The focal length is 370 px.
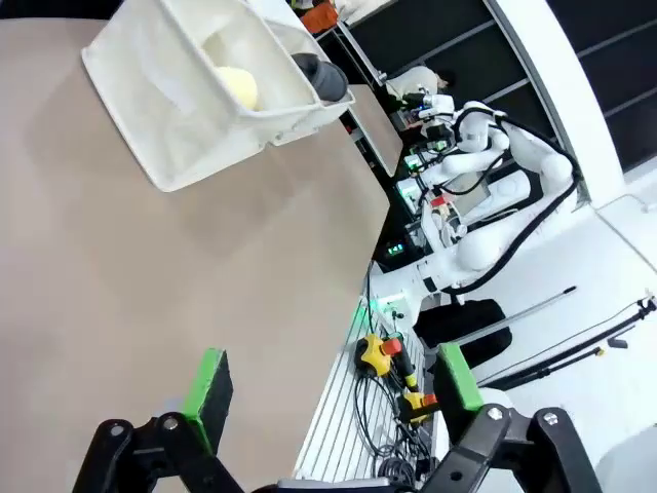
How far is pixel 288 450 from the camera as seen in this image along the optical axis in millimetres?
364

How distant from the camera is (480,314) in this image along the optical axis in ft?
6.979

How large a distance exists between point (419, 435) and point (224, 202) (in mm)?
813

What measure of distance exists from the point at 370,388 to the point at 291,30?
2.808 ft

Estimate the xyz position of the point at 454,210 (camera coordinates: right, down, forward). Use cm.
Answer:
(103.6, -34.5, 291.7)

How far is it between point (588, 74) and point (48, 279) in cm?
475.6

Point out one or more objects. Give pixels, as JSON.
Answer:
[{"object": "pale yellow towel", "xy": [237, 86]}]

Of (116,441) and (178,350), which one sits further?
(178,350)

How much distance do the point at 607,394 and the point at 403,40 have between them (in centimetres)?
413.7

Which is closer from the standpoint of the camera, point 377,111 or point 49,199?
point 49,199

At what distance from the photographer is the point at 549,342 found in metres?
2.552

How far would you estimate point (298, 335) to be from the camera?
0.475 meters

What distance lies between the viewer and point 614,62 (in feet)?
9.652

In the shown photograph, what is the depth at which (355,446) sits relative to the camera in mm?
713

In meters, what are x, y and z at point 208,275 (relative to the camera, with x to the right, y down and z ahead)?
(-0.126, 0.025, 0.383)

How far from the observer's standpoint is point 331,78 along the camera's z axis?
67.7 centimetres

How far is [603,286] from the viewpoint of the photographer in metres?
2.668

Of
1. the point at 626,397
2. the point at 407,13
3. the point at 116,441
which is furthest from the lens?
the point at 407,13
